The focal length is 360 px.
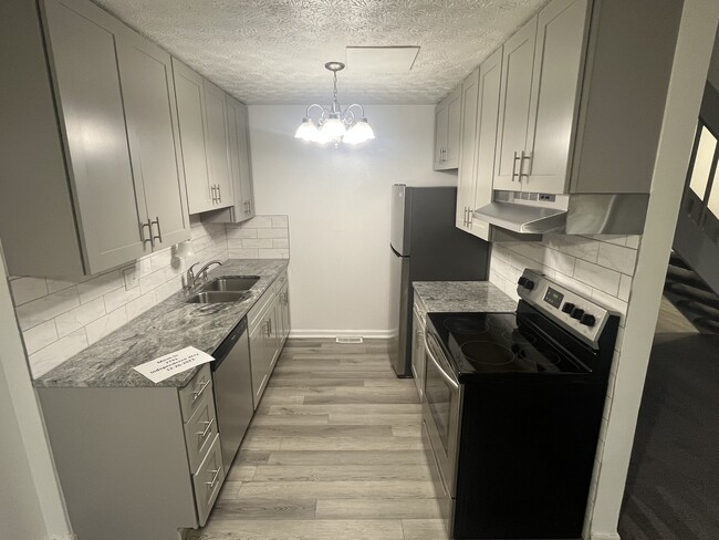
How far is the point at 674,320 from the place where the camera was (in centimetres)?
454

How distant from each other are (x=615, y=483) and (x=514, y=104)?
6.04ft

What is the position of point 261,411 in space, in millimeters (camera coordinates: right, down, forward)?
(-762, 1097, 2811)

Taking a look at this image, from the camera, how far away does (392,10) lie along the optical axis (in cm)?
155

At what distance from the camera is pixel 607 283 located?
158 cm

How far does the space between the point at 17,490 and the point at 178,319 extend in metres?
0.99

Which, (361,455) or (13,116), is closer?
(13,116)

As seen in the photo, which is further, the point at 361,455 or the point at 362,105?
the point at 362,105

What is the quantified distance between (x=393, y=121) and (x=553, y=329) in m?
2.54

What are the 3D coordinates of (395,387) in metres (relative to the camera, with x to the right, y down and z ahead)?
(0.31, 1.02, 3.12)

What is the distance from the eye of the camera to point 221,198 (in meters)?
2.84

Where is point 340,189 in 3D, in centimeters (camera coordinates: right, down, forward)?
(-20, -82, 371)

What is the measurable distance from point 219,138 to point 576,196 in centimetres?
250

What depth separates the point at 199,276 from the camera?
10.2 feet

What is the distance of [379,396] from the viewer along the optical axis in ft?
9.86

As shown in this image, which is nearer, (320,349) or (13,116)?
(13,116)

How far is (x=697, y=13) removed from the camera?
119cm

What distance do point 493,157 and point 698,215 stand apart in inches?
71.2

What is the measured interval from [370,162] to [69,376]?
2925 mm

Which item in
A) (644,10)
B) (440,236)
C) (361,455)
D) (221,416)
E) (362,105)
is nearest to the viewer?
(644,10)

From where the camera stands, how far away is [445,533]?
185cm

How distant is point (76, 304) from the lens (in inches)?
69.1

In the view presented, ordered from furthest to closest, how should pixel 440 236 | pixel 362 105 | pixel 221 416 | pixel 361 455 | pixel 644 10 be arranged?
1. pixel 362 105
2. pixel 440 236
3. pixel 361 455
4. pixel 221 416
5. pixel 644 10
